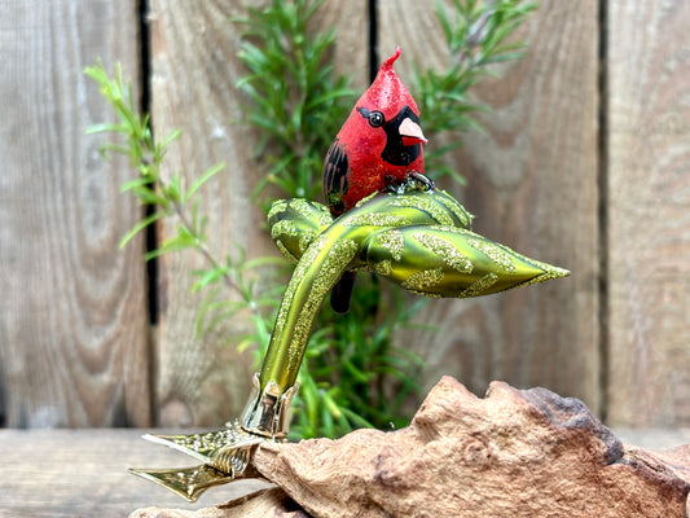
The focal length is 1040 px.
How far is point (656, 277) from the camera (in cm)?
40.7
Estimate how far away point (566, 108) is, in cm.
40.1
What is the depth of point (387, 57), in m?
0.399
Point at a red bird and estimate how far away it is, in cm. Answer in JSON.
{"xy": [373, 153], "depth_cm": 27.7}
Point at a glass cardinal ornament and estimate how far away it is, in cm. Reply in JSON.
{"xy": [350, 244], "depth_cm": 27.0}
